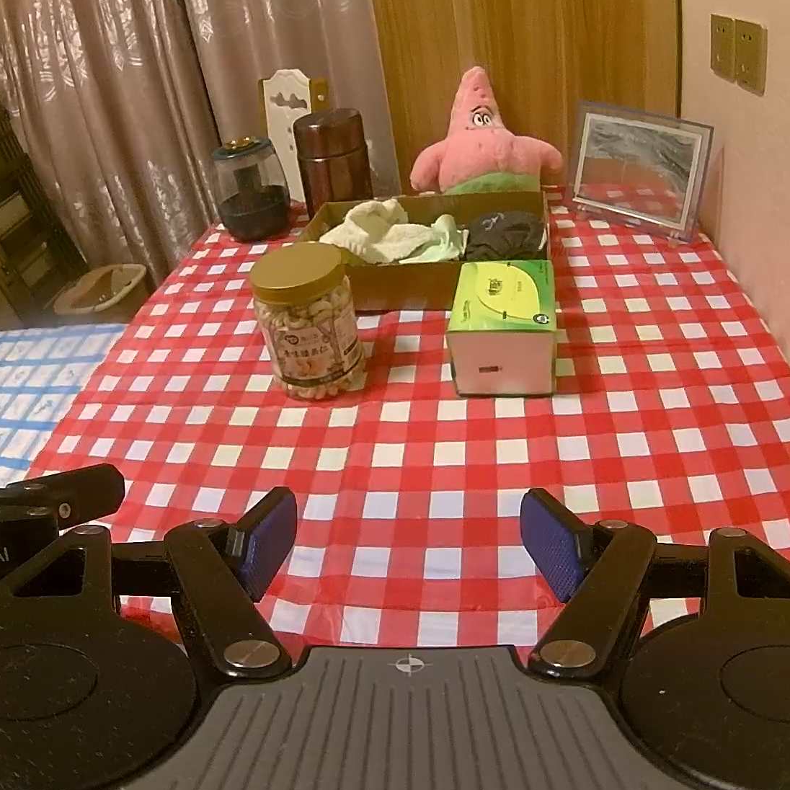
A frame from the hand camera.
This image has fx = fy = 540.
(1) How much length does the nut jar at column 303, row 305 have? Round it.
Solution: Probably 16cm.
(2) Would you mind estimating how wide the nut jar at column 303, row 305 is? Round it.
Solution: About 9cm.
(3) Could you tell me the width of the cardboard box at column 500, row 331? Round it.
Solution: Around 10cm across.
